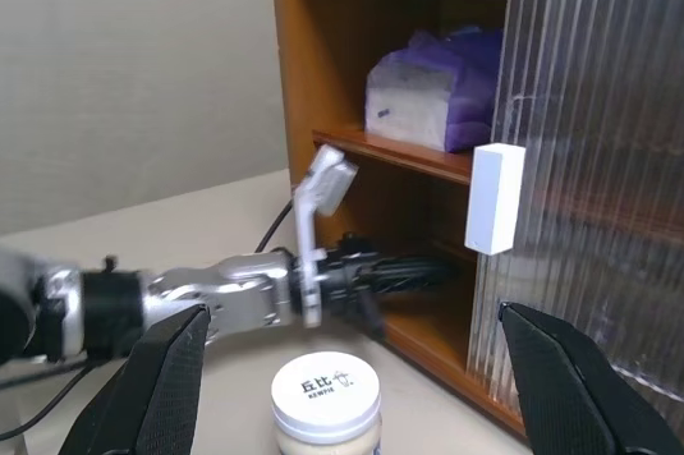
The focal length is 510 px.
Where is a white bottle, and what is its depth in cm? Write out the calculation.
Pixel: (325, 391)
Opposite edges: (280, 451), (378, 441)
Size in pixels = √((378 - 280)² + (451 - 441)²) = 99 px
True size ≈ 4.9 cm
Depth = focal length × true size / size in pixels = 510 × 4.9 / 99 = 25.2 cm
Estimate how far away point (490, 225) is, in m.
0.27
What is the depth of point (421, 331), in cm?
40.4
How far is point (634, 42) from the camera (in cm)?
20.4
